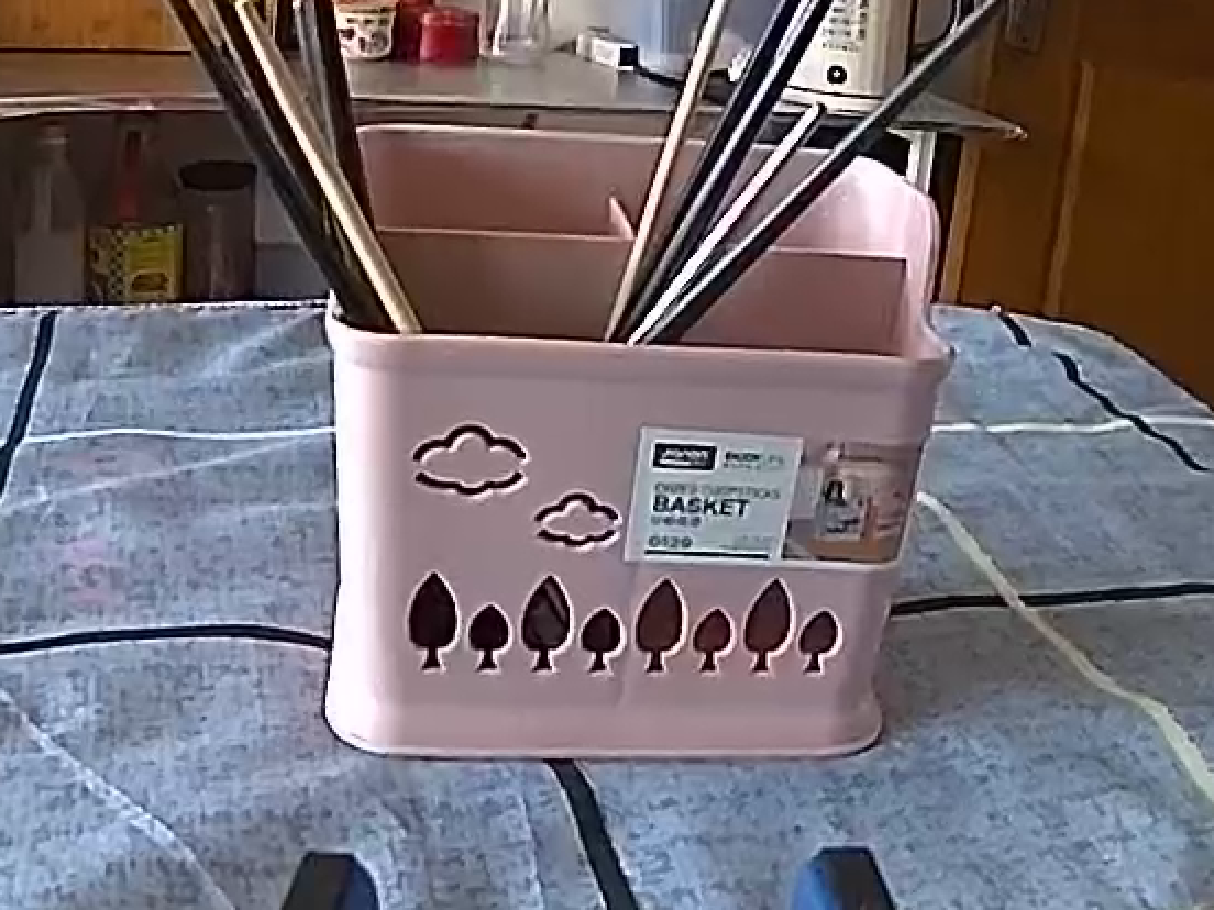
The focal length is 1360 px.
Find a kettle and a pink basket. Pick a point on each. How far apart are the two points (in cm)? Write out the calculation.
Kettle: pixel (883, 16), depth ~ 129.5 cm
Pink basket: pixel (590, 550), depth ~ 32.1 cm
Gap in the image plane ~ 62.5 cm
Depth gap = 129.5 - 32.1 = 97.4 cm
Straight-line distance = sqrt(gap in the image plane**2 + depth gap**2) = sqrt(62.5**2 + 97.4**2) = 115.7 cm
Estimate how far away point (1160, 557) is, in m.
0.464
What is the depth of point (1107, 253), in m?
1.603
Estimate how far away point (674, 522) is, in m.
0.319
